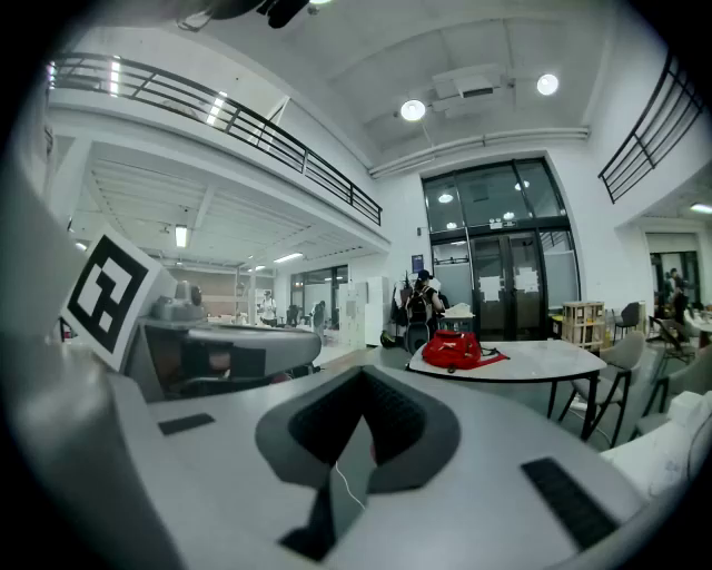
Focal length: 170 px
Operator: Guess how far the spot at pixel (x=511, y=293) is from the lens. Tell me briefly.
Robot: Roughly 2.92 m from the viewpoint.
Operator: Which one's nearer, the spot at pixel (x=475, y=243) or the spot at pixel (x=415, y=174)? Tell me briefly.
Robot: That's the spot at pixel (x=475, y=243).
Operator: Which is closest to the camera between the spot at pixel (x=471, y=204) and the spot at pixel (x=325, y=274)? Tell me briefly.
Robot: Pretty sure it's the spot at pixel (x=471, y=204).
